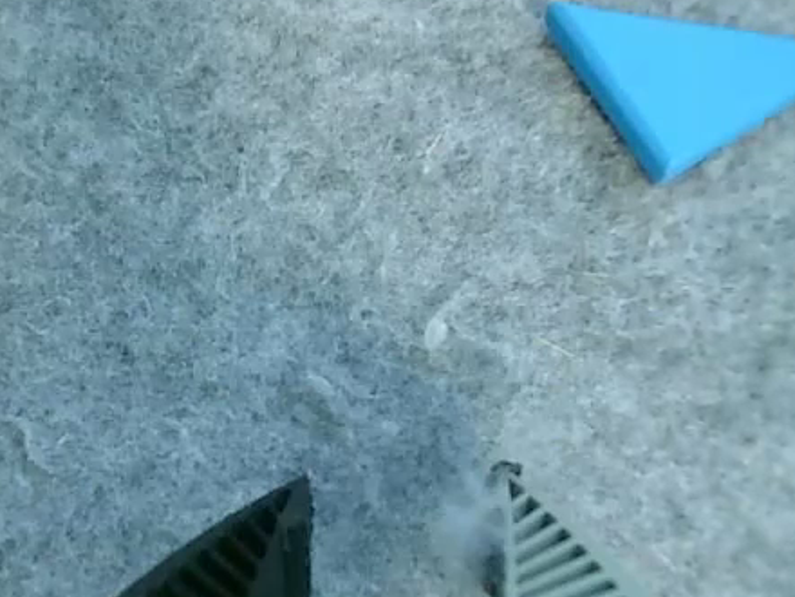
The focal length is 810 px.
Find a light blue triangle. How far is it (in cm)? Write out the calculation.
Position in the image: (685, 71)
Endpoints: (680, 174), (703, 24)
Span in the image = sqrt((703 - 680)^2 + (174 - 24)^2) = 152 px
Actual span: about 2.4 cm
Distance = focal length * actual span / span in the image = 810 * 2.4 / 152 = 12.8 cm
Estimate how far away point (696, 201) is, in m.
0.134
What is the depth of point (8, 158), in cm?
15.0
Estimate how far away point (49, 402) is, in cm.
14.4
